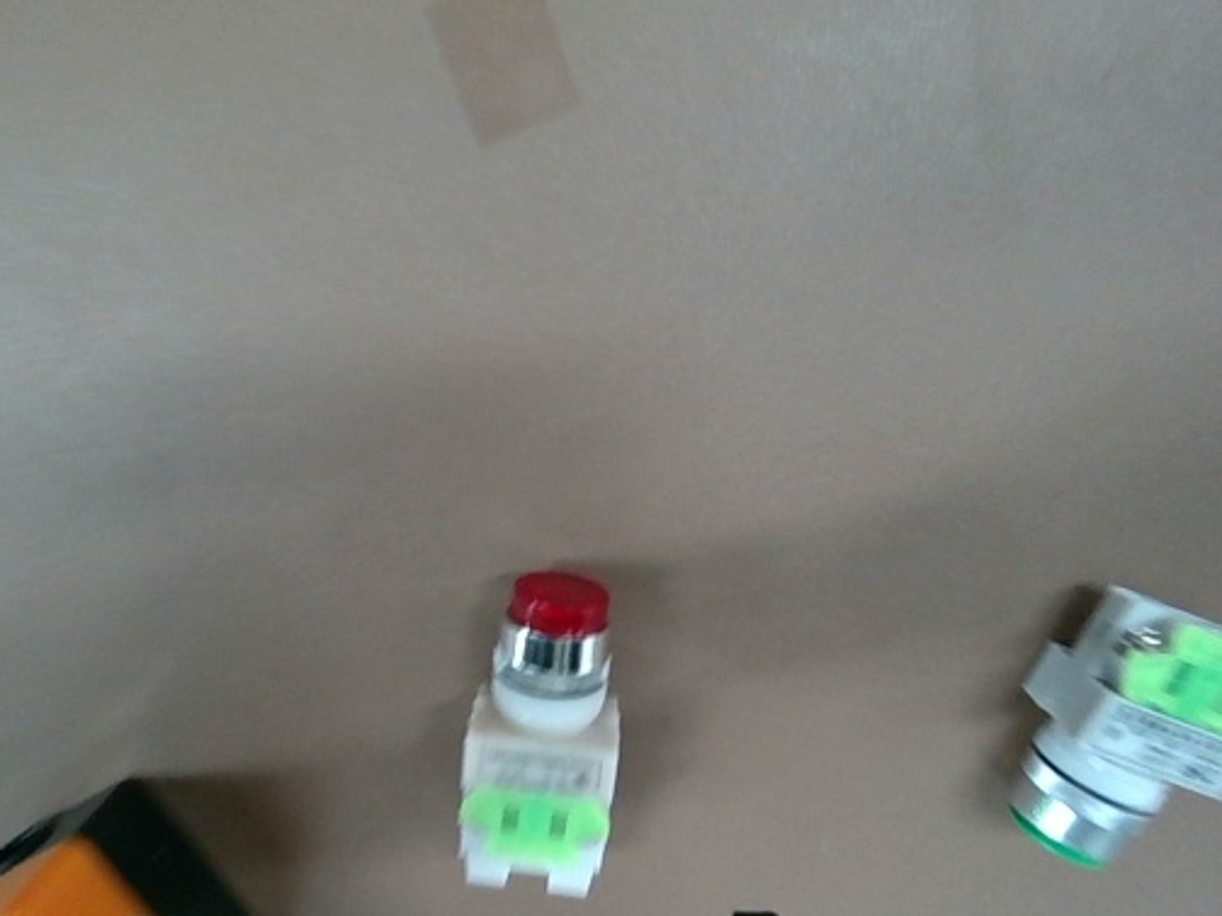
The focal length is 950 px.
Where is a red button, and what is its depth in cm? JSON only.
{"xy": [555, 606], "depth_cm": 21.7}
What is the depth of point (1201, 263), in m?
0.201
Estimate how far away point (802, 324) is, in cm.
21.2
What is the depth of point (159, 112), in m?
0.206
